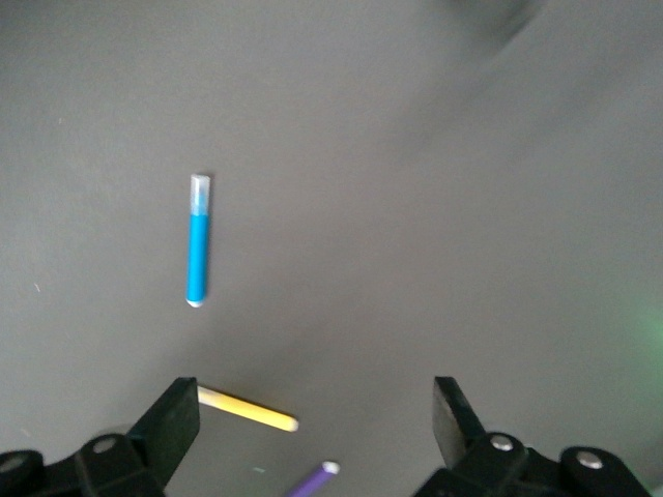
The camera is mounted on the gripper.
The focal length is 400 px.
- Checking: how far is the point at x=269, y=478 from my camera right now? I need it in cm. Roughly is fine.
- 53 centimetres
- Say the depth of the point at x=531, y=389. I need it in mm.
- 524 millimetres
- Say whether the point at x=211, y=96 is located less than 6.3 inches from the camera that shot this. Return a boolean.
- False
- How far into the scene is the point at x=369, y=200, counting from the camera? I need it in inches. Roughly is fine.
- 15 inches
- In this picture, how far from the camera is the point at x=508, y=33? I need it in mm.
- 345 millimetres
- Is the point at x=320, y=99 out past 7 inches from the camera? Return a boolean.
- True
